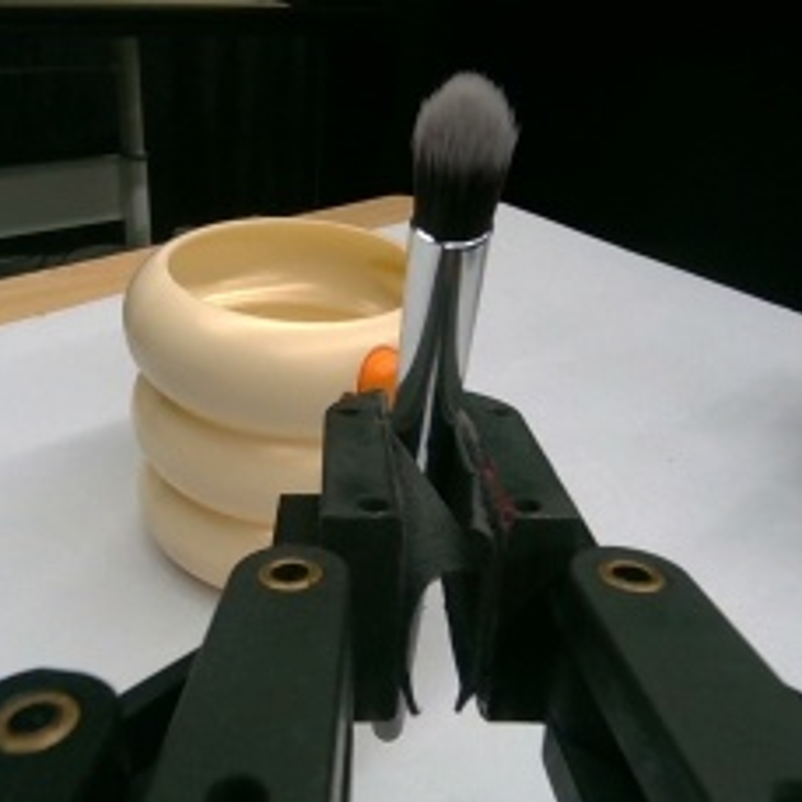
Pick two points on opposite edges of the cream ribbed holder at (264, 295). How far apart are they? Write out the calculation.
Real span ≈ 11.8 cm
Edges: (148, 531), (310, 221)
Apparent span = √((310 - 148)² + (531 - 221)²) = 350 px
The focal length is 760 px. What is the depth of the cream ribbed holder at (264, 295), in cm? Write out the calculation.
Distance from the camera = focal length × real span / apparent span = 760 × 11.8 / 350 = 25.6 cm
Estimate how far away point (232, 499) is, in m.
0.219
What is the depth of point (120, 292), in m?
0.473
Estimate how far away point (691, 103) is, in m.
0.939
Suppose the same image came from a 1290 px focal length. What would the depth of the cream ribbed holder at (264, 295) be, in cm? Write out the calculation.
Distance from the camera = focal length × real span / apparent span = 1290 × 11.8 / 350 = 43.5 cm
